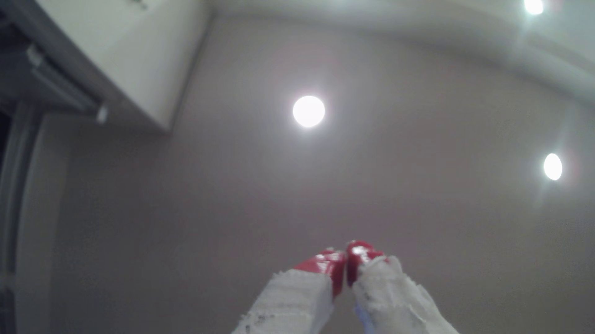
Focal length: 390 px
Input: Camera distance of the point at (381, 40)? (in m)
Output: 0.875 metres.
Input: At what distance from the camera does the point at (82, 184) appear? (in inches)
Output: 32.2 inches.
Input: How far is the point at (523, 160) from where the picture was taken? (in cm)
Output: 82.7 centimetres.
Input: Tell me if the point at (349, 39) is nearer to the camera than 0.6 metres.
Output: No.
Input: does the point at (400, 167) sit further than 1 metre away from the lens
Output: No.
